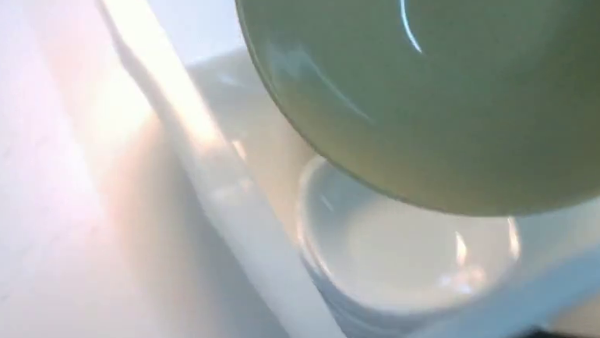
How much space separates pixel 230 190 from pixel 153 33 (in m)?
0.144

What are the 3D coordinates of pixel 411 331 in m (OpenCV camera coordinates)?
(0.063, 0.092, 0.391)

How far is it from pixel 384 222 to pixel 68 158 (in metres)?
0.290

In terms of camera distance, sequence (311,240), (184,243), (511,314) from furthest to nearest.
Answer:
(184,243), (311,240), (511,314)

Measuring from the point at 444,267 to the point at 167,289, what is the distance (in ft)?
0.705

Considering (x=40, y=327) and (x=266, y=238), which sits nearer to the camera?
(x=266, y=238)

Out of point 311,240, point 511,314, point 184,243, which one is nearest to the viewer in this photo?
point 511,314

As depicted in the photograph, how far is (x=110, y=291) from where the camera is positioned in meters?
0.521

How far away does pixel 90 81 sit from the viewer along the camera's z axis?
655mm

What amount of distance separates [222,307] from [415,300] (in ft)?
0.564

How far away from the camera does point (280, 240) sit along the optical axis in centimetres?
36.3

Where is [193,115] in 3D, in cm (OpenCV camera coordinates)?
(-6.1, -3.0, 41.8)

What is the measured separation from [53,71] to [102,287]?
23.4 cm

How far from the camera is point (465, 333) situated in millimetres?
339

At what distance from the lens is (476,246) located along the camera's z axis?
41.5 cm

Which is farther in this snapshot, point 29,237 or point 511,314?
point 29,237

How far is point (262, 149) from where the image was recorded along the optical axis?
0.601 m

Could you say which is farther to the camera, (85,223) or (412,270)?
(85,223)

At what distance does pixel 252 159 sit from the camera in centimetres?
59.3

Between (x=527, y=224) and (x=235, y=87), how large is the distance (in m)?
0.281

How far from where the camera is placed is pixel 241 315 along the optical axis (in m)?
0.508

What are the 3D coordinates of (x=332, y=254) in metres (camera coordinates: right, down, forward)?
(0.020, 0.052, 0.432)

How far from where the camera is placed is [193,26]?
2.094 feet
